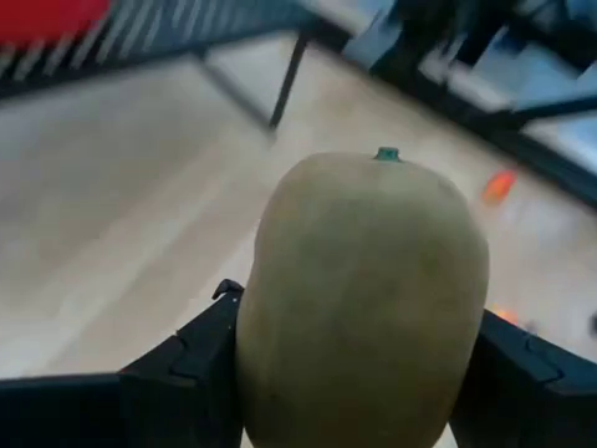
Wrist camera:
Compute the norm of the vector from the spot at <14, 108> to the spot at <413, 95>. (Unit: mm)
483
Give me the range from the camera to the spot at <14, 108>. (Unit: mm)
379
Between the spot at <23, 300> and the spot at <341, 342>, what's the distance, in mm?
297
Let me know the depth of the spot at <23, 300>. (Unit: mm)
284
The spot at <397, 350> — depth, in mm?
70
